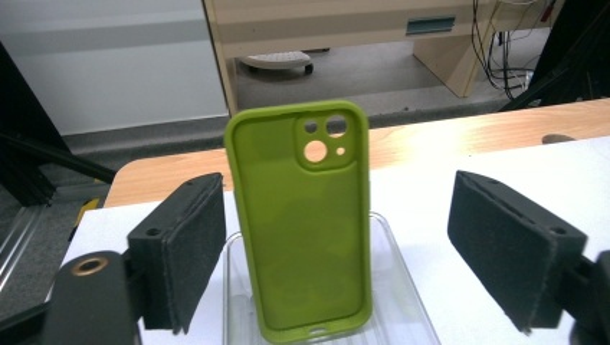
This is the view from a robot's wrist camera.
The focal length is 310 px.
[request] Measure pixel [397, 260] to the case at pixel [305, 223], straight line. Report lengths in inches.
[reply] 4.4 inches
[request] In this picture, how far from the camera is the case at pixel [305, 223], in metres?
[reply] 0.189 metres
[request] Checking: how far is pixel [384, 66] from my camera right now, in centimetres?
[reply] 190.0 centimetres
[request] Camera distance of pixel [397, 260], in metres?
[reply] 0.257 metres
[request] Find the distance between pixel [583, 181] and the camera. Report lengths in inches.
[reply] 12.3 inches
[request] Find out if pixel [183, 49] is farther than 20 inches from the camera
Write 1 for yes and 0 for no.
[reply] 1
